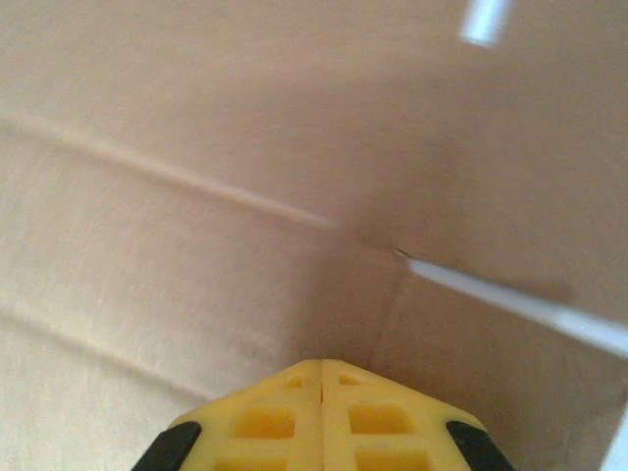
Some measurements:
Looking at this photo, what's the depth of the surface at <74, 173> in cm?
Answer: 10.8 cm
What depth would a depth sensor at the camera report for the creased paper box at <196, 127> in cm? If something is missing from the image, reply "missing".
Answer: 10.2 cm
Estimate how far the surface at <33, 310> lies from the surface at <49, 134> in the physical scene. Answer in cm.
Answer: 5.0 cm
